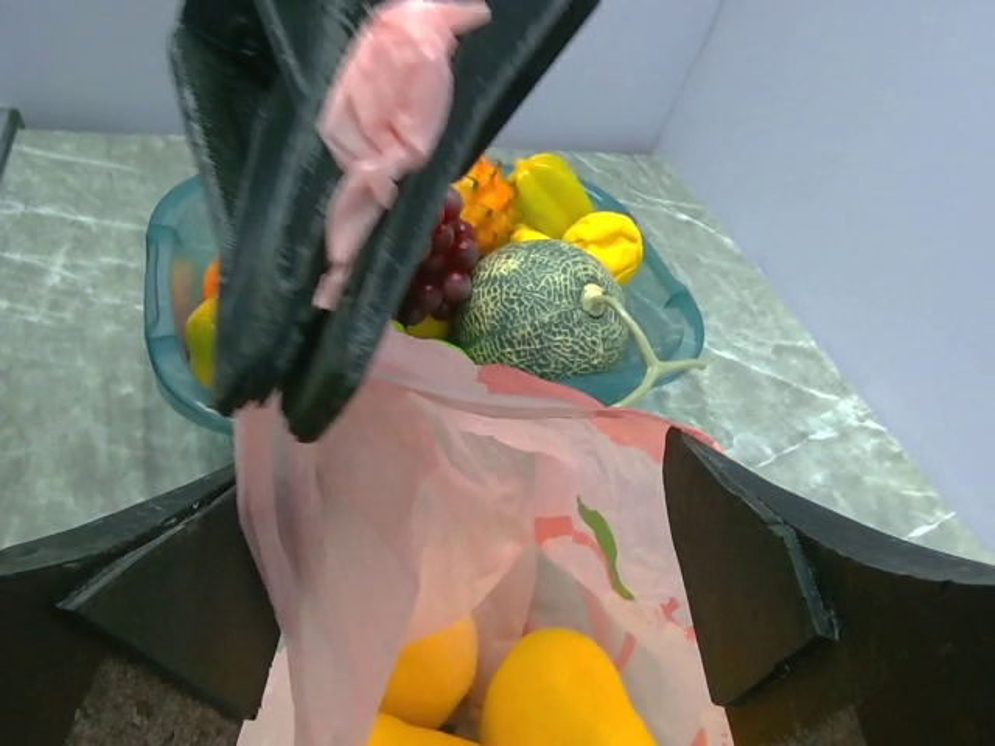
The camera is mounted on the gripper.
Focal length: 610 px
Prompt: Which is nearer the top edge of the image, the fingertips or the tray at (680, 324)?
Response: The tray at (680, 324) is closer to the top edge than the fingertips.

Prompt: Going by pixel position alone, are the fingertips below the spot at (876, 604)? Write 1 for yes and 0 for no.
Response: 0.

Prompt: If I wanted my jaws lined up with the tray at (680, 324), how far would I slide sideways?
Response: Close to 129 millimetres right.

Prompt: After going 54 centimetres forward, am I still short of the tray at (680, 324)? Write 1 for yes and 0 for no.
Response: 0

